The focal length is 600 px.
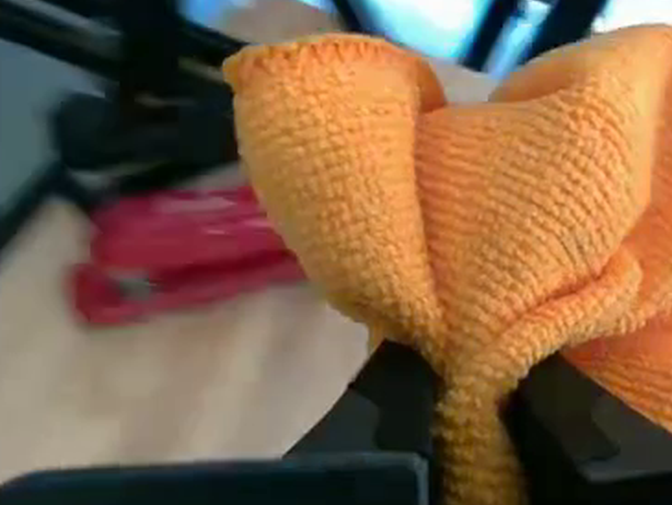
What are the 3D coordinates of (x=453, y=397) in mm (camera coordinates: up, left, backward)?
(-19, -16, -77)

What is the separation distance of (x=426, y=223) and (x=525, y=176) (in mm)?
16

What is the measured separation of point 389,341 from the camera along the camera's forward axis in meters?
0.092

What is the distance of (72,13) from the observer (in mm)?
434

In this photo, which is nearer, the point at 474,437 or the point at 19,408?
the point at 474,437

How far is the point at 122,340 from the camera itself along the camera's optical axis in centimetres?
32.7

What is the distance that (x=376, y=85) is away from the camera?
0.090 metres

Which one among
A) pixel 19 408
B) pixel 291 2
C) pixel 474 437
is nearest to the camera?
pixel 474 437

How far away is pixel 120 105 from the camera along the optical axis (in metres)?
0.396

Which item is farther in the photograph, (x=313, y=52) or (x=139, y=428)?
(x=139, y=428)

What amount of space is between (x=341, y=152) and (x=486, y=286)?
28mm

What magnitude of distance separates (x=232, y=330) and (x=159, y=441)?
69 millimetres

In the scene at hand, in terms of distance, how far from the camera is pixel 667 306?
0.088 metres

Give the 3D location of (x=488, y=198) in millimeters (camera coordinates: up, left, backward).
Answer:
(8, -22, -83)

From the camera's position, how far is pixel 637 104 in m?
0.084

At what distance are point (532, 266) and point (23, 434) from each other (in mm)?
282

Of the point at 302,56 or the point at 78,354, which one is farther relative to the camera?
the point at 78,354

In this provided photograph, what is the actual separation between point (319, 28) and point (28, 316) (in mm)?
337

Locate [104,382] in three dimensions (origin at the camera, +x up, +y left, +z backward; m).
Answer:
(-0.064, 0.113, -0.313)

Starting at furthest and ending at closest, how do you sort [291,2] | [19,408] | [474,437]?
[291,2] → [19,408] → [474,437]

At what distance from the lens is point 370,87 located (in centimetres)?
8.9

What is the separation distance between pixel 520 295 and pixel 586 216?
1.5cm

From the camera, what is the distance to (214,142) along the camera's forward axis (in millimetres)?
395
